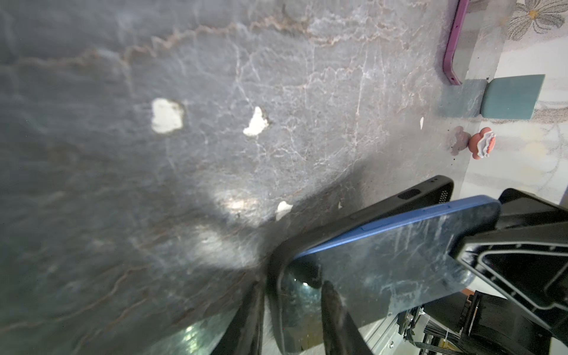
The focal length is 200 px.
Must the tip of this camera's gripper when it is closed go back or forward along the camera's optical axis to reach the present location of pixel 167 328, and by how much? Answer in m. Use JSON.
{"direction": "back", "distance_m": 0.023}

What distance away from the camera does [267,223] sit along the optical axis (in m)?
0.091

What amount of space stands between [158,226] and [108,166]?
2.1 cm

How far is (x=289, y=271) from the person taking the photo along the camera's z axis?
0.293 feet

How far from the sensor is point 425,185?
0.131 m

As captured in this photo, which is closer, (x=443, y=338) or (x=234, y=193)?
(x=234, y=193)

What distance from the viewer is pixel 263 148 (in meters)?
0.080

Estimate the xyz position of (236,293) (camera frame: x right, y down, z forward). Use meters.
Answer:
(-0.024, 0.049, 0.088)

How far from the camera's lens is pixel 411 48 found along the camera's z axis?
0.146 metres

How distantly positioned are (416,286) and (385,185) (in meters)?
0.073

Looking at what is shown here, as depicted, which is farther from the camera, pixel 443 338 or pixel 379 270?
pixel 443 338

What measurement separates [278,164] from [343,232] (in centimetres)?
4.5

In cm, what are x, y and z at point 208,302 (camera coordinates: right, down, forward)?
(-3.3, 4.8, 7.9)

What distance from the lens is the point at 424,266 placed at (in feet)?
0.400

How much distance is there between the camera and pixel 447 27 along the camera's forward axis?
0.607 feet

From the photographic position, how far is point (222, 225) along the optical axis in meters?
0.076

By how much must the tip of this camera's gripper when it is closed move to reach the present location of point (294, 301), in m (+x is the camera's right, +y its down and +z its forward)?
(0.003, 0.006, 0.001)

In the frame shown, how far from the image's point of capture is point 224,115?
6.7 centimetres

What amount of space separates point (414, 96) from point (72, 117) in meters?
0.205

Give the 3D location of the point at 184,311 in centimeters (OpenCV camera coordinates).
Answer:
(-3.9, 4.7, 7.4)

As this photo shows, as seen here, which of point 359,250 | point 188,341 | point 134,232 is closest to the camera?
point 134,232

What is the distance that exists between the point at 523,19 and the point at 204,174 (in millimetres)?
792

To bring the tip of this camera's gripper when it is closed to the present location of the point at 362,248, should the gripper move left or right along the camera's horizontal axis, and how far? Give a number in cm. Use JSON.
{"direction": "right", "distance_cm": 3.7}

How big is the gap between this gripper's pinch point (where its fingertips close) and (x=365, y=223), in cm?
4.9

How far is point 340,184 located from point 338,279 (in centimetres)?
5.0

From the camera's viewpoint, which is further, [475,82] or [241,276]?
[475,82]

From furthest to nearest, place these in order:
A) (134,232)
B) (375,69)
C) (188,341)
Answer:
1. (375,69)
2. (188,341)
3. (134,232)
